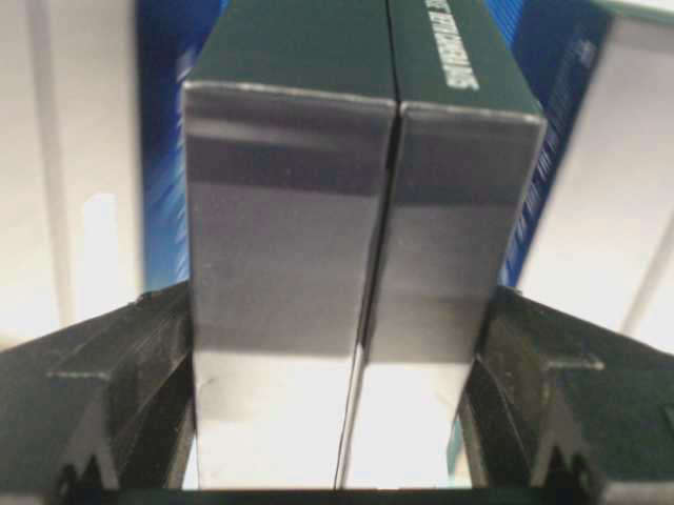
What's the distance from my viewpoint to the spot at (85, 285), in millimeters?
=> 184 millimeters
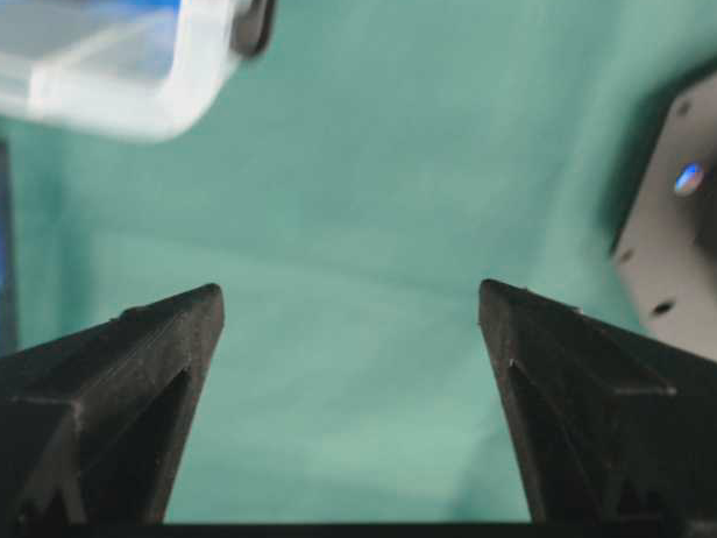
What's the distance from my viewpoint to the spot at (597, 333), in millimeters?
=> 115 millimeters
